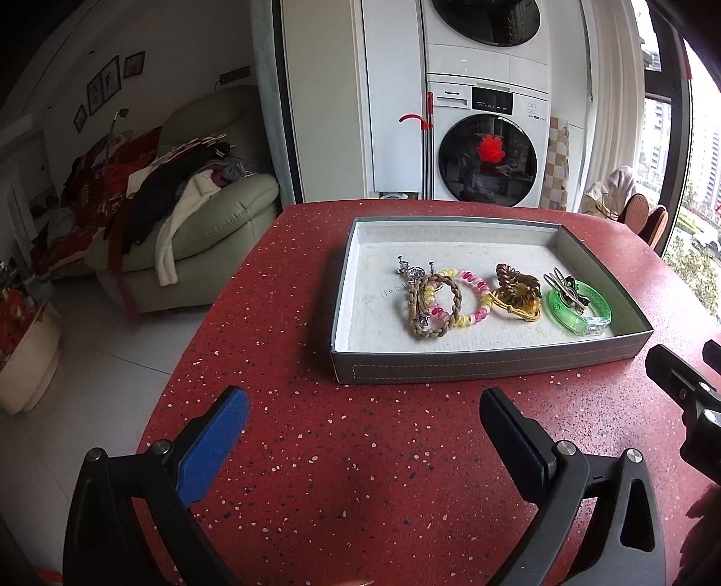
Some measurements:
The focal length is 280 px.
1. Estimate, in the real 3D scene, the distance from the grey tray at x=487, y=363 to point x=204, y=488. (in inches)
6.6 in
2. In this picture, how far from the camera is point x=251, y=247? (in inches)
34.9 in
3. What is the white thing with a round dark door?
It is a front-loading laundry machine.
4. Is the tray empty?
No, it holds several items.
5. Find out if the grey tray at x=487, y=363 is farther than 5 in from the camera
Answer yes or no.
yes
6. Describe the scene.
A shallow tray of bracelets and hair accessories sits on a red speckled tabletop, with black gripper parts in the foreground. Behind it are stacked white laundry machines and a bright window on the right. On the left, a pale green armchair is piled with clothes, and framed pictures hang on the wall.
